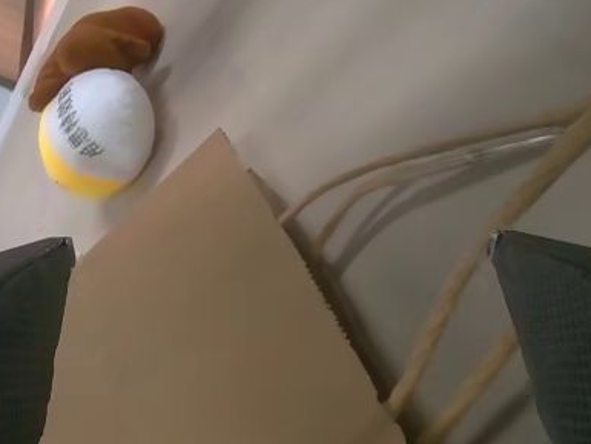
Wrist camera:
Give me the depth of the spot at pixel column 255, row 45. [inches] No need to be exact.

11 in.

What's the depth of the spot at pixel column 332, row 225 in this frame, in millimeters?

206 mm.

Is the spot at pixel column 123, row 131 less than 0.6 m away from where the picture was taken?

Yes.

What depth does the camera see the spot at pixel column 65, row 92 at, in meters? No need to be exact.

0.33 m.

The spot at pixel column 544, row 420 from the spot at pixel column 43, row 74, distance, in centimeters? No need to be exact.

36 cm.

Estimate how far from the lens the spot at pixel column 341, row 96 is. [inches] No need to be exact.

9 in.

